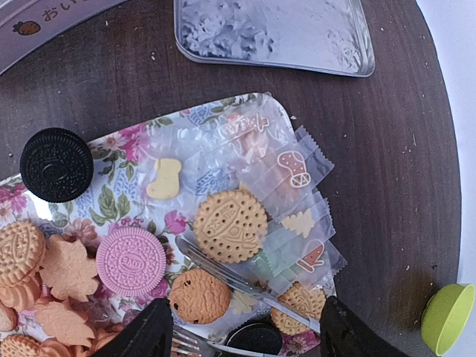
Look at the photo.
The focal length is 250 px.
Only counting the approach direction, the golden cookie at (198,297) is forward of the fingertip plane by 44 mm.
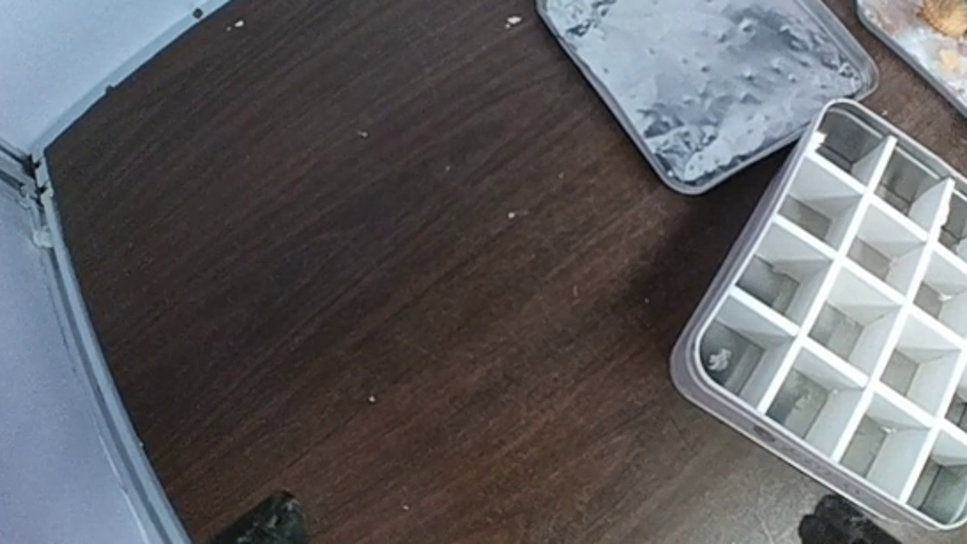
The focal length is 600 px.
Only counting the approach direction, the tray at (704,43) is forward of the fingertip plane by 336 mm.
